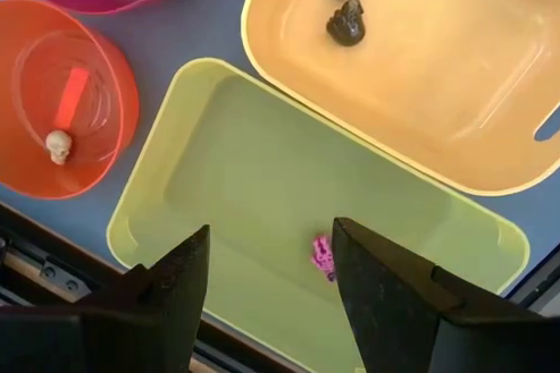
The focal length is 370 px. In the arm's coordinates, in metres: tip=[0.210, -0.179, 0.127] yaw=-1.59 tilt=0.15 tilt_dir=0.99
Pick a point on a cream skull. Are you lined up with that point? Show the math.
Cream skull: pixel (59, 144)
Going straight down, the gripper lands at: (271, 146)
Offset right in the picture ≈ -0.148 m
Offset up in the picture ≈ -0.001 m
Picture right, in the arm's axes = (cos(yaw), sin(yaw)) = (cos(-1.59), sin(-1.59)) = (-0.019, -1.000)
Picture up, in the arm's axes = (-sin(yaw), cos(yaw)) = (1.000, -0.019)
Move = offset right × picture right + offset up × picture up = -0.148 × (-0.019, -1.000) + (-0.001) × (1.000, -0.019) = (0.002, 0.148) m
Goal = tip + move = (0.210, -0.179) + (0.002, 0.148) = (0.212, -0.031) m
Length of the move = √(0.002² + 0.148²) = 0.148 m
Lined up (within 0.02 m)? 0.148 ≥ 0.02, so no
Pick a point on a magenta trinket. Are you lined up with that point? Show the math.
Magenta trinket: pixel (323, 256)
Going straight down, the gripper lands at: (271, 146)
Offset right in the picture ≈ 0.036 m
Offset up in the picture ≈ -0.073 m
Picture right, in the arm's axes = (cos(yaw), sin(yaw)) = (cos(-1.59), sin(-1.59)) = (-0.019, -1.000)
Picture up, in the arm's axes = (-sin(yaw), cos(yaw)) = (1.000, -0.019)
Move = offset right × picture right + offset up × picture up = 0.036 × (-0.019, -1.000) + (-0.073) × (1.000, -0.019) = (-0.074, -0.035) m
Goal = tip + move = (0.210, -0.179) + (-0.074, -0.035) = (0.136, -0.214) m
Length of the move = √((-0.074)² + (-0.035)²) = 0.082 m
Lined up (within 0.02 m)? 0.082 ≥ 0.02, so no
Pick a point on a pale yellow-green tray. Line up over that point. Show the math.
Pale yellow-green tray: pixel (236, 135)
Going straight down, the gripper lands at: (271, 146)
Offset right in the picture ≈ -0.024 m
Offset up in the picture ≈ 0.007 m
Picture right, in the arm's axes = (cos(yaw), sin(yaw)) = (cos(-1.59), sin(-1.59)) = (-0.019, -1.000)
Picture up, in the arm's axes = (-sin(yaw), cos(yaw)) = (1.000, -0.019)
Move = offset right × picture right + offset up × picture up = -0.024 × (-0.019, -1.000) + 0.007 × (1.000, -0.019) = (0.007, 0.024) m
Goal = tip + move = (0.210, -0.179) + (0.007, 0.024) = (0.217, -0.155) m
Length of the move = √(0.007² + 0.024²) = 0.025 m
Lined up before moving (within 0.02 m)? 0.025 ≥ 0.02, so no
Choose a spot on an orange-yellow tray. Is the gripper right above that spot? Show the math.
Orange-yellow tray: pixel (452, 78)
Going straight down, the gripper lands at: (271, 146)
Offset right in the picture ≈ 0.101 m
Offset up in the picture ≈ 0.044 m
Picture right, in the arm's axes = (cos(yaw), sin(yaw)) = (cos(-1.59), sin(-1.59)) = (-0.019, -1.000)
Picture up, in the arm's axes = (-sin(yaw), cos(yaw)) = (1.000, -0.019)
Move = offset right × picture right + offset up × picture up = 0.101 × (-0.019, -1.000) + 0.044 × (1.000, -0.019) = (0.042, -0.102) m
Goal = tip + move = (0.210, -0.179) + (0.042, -0.102) = (0.252, -0.281) m
Length of the move = √(0.042² + (-0.102)²) = 0.110 m
Lined up (within 0.02 m)? 0.110 ≥ 0.02, so no
